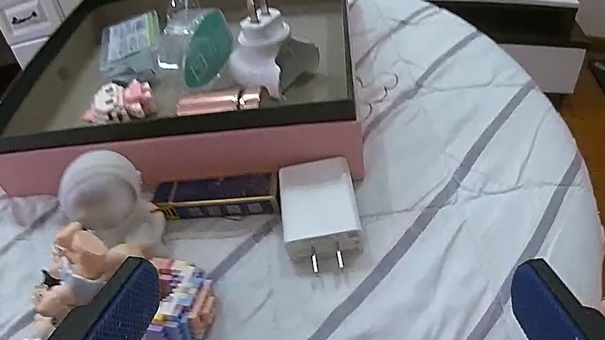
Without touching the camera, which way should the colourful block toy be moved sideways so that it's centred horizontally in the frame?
right

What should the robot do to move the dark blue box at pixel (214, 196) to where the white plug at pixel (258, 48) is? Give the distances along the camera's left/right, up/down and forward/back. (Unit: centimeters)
right 2 cm, up 10 cm, forward 4 cm

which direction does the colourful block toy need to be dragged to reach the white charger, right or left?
right

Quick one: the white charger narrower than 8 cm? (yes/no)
yes

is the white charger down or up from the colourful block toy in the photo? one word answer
up

